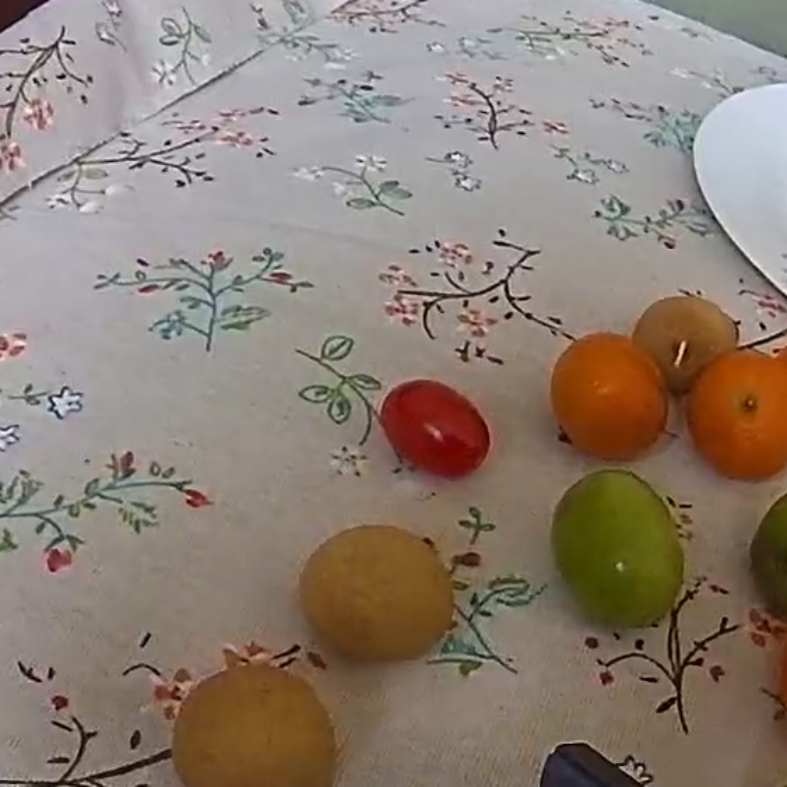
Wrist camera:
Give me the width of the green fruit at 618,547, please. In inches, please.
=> 1.1 in
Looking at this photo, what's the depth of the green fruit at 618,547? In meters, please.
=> 0.214 m
